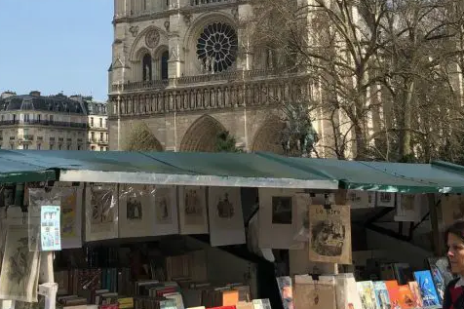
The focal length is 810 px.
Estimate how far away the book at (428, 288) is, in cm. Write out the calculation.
Edges: (421, 270), (432, 305)
Real span ≈ 29.4 cm
Span in the image = sqrt((432 - 421)^2 + (305 - 270)^2) = 37 px
Depth = focal length * real span / span in the image = 810 * 29.4 / 37 = 643.6 cm
